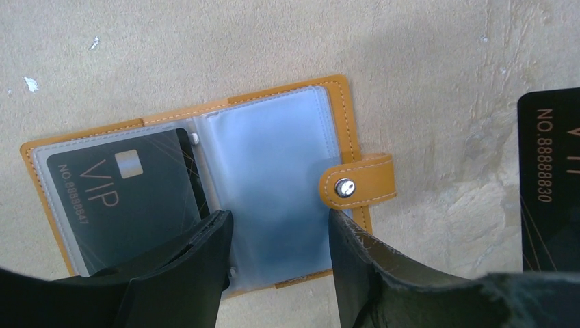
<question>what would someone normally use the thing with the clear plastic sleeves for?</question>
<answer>it's for keeping cards together and protected.</answer>
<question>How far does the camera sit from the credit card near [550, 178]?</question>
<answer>approx. 7.1 cm</answer>
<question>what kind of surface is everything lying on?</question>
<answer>a scuffed beige surface</answer>
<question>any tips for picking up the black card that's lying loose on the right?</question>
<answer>grip it gently by its edges, since it's thin and flat and could slip or bend.</answer>
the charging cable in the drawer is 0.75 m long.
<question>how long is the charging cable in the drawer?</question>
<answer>the charging cable in the drawer is 0.75 m long.</answer>
